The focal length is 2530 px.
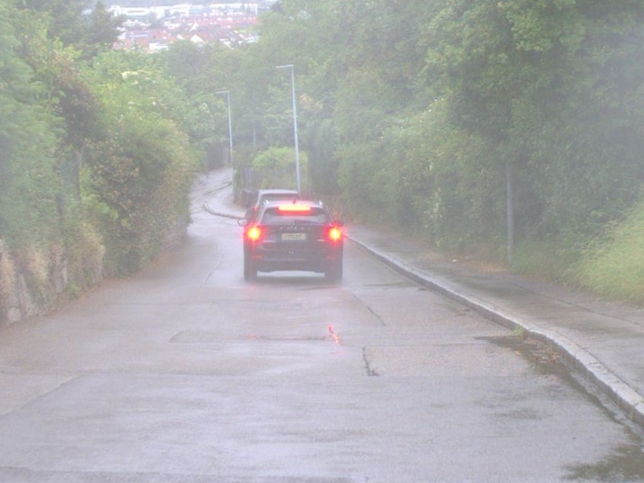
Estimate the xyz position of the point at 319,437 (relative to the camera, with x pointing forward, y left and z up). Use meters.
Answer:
(15.60, 0.01, -1.20)

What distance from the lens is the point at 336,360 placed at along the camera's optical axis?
23.1 metres

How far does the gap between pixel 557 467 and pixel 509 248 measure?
115 feet

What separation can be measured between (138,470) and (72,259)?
20055mm

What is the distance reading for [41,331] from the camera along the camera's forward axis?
1044 inches

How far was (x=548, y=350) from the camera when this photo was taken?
80.4 ft

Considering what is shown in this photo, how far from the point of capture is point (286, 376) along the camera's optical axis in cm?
2123

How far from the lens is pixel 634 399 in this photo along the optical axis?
1736 centimetres

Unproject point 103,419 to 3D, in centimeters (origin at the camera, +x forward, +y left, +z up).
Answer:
(1657, 142, -115)

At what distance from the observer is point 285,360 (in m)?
23.2

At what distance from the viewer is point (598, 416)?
1688 centimetres

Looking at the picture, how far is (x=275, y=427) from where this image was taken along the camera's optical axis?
16404mm

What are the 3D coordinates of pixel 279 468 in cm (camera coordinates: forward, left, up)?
(1365, 23, -121)

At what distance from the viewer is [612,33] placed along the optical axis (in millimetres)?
33400
